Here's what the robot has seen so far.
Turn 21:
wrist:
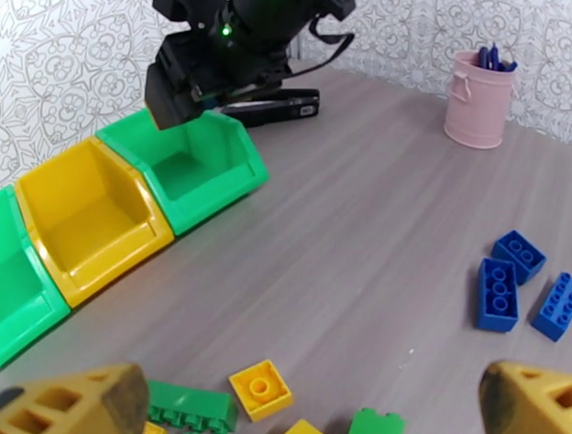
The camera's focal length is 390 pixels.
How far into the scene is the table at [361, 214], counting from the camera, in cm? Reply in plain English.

Around 39.2 cm.

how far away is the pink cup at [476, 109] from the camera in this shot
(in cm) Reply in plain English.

I'd say 44.6 cm.

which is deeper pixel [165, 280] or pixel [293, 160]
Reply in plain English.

That's pixel [293, 160].

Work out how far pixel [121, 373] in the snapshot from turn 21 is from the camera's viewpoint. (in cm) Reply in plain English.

The camera is 8.3 cm from pixel [121, 373] in the snapshot from turn 21.

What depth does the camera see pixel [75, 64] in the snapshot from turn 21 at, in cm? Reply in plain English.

The depth is 48.5 cm.

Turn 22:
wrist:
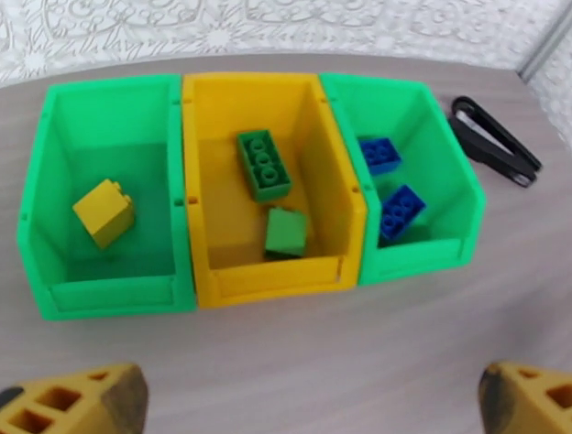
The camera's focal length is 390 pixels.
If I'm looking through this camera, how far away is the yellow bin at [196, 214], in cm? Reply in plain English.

Close to 23.5 cm.

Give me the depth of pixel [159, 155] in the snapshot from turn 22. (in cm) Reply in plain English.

Approximately 33.9 cm.

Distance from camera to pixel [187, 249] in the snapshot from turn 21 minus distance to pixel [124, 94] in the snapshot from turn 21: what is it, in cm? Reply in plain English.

Close to -20.9 cm.

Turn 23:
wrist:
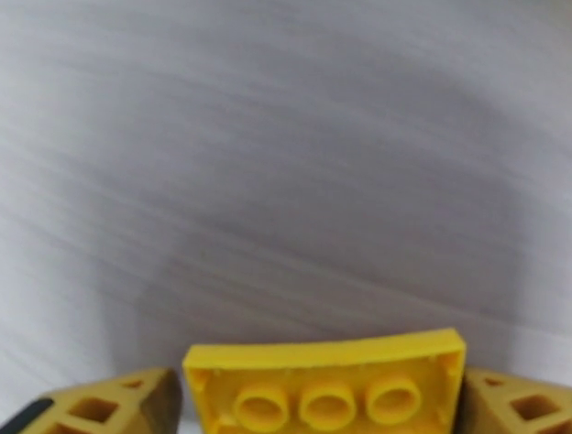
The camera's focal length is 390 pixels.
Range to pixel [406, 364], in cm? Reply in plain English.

I'd say 8.0 cm.

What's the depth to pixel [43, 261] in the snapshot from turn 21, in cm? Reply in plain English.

Roughly 27.4 cm from the viewpoint.

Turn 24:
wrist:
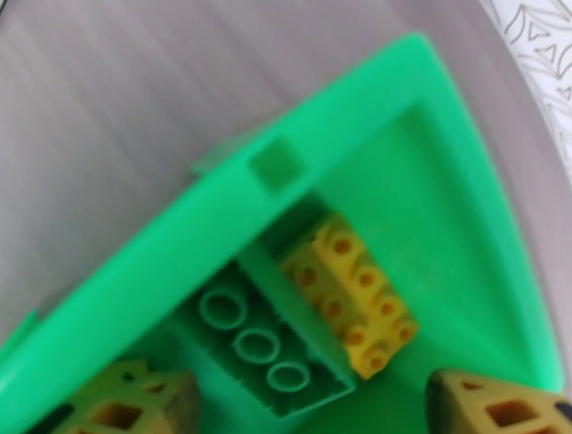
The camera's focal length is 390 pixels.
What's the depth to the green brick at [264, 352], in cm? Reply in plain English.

Close to 11.5 cm.

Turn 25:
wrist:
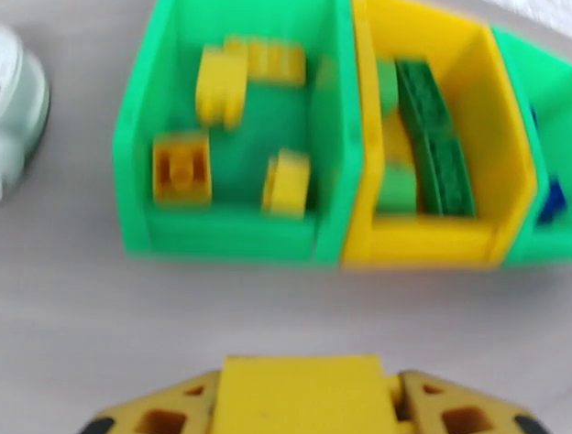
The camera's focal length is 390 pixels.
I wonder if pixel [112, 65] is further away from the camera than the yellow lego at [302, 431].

Yes

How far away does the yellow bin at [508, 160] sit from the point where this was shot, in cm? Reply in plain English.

I'd estimate 22.2 cm.

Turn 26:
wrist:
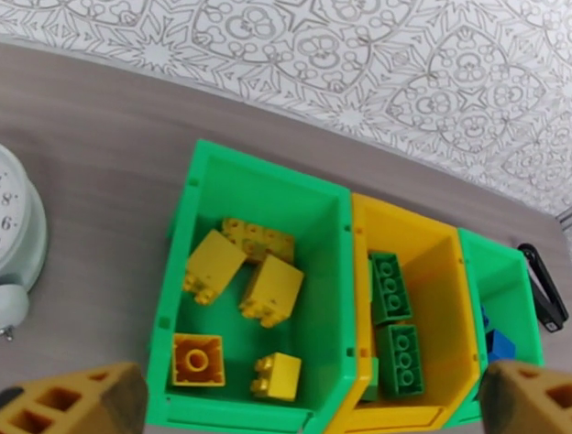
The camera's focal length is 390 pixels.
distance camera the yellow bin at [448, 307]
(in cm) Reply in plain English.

Approximately 30.4 cm.

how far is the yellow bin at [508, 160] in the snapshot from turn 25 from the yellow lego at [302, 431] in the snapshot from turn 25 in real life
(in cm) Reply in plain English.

Approximately 22.8 cm.

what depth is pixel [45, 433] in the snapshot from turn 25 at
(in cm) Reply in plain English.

About 17.7 cm.

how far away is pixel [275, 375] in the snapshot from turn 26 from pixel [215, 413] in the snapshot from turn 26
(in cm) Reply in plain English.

5.2 cm or so.

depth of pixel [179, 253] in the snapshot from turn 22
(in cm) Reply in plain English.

About 23.8 cm from the camera.

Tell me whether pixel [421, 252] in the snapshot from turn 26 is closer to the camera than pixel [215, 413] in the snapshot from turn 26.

No

